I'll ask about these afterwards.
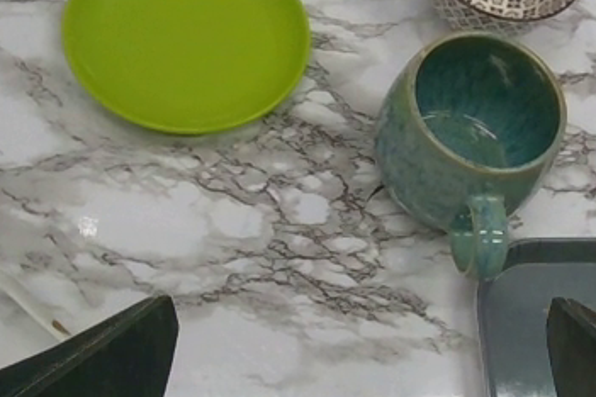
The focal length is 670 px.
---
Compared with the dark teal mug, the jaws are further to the left in the image.
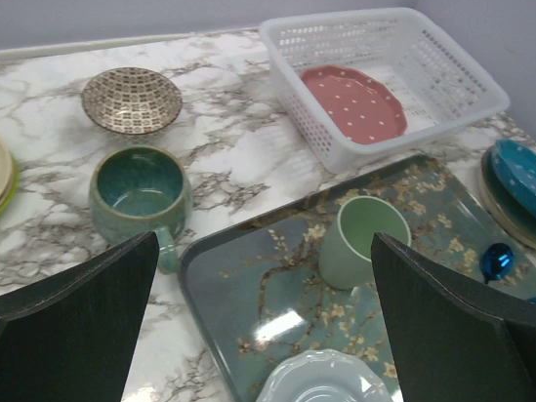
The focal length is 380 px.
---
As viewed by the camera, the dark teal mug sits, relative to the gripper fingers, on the left.
